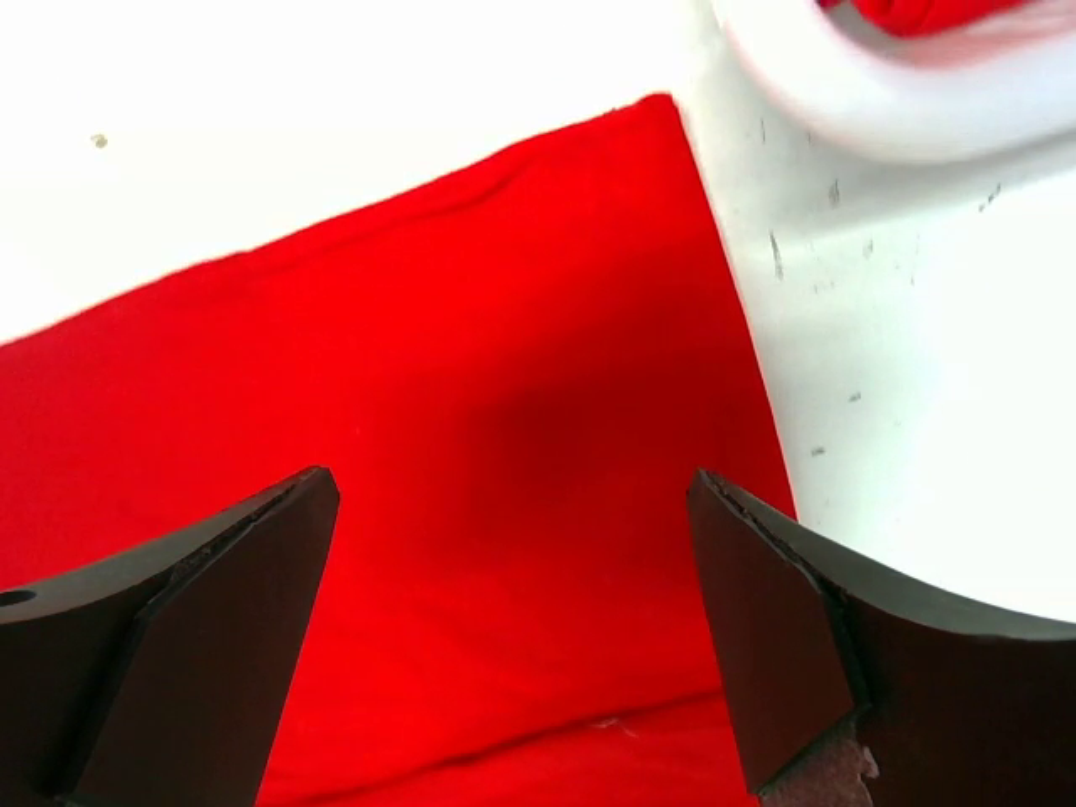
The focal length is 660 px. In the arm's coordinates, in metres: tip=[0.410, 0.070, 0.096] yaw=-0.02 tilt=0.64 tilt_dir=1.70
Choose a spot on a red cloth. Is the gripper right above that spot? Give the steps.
Red cloth: at (510, 353)
Going straight down, the gripper lands at: (547, 400)
Gap right in the picture ≈ -0.013 m
Gap up in the picture ≈ 0.017 m
Picture right, in the arm's axes = (cos(yaw), sin(yaw)) = (cos(-0.02), sin(-0.02)) = (1.000, -0.020)
Picture up, in the arm's axes = (-sin(yaw), cos(yaw)) = (0.020, 1.000)
Move = gap right × picture right + gap up × picture up = -0.013 × (1.000, -0.020) + 0.017 × (0.020, 1.000) = (-0.013, 0.017) m
New position = tip + move = (0.410, 0.070) + (-0.013, 0.017) = (0.397, 0.087) m
Length of the move = √((-0.013)² + 0.017²) = 0.021 m
Lined up (within 0.02 m)? 0.021 ≥ 0.02, so no
